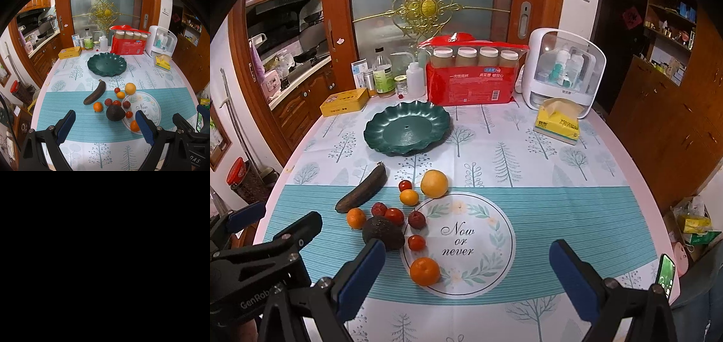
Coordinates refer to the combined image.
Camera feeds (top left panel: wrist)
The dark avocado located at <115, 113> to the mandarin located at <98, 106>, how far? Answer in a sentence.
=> In the real scene, the dark avocado located at <115, 113> and the mandarin located at <98, 106> are separated by 2.7 inches, point to point.
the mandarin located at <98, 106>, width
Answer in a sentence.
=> For the mandarin located at <98, 106>, the width is 1.5 inches.
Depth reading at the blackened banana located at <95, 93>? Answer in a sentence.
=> In camera coordinates, the blackened banana located at <95, 93> has a depth of 12.9 inches.
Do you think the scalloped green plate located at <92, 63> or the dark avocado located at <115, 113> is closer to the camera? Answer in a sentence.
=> The scalloped green plate located at <92, 63> and the dark avocado located at <115, 113> differ in depth, and the closer of them is the dark avocado.
